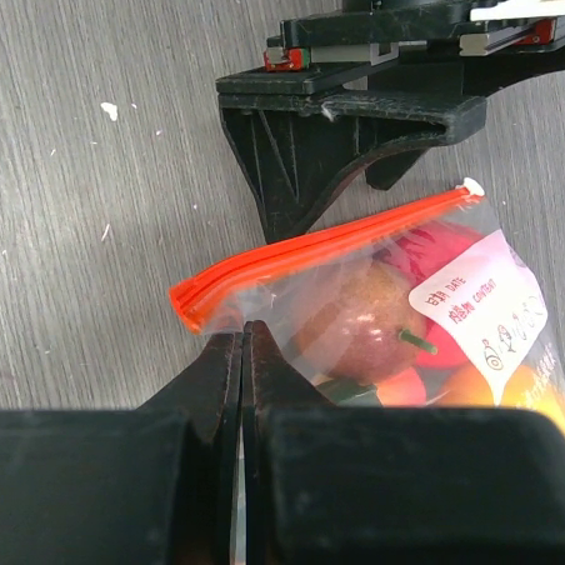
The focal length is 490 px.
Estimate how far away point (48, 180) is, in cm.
25.5
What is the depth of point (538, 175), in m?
0.337
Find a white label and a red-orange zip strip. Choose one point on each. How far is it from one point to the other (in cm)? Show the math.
White label: at (483, 296), depth ≈ 21.3 cm
Red-orange zip strip: at (199, 295), depth ≈ 13.6 cm
Offset across the image ≈ 11.6 cm
Depth offset = 21.3 - 13.6 = 7.7 cm
Distance = √(offset across the image² + depth offset²) = √(11.6² + 7.7²) = 13.9 cm
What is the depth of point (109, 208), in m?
0.264
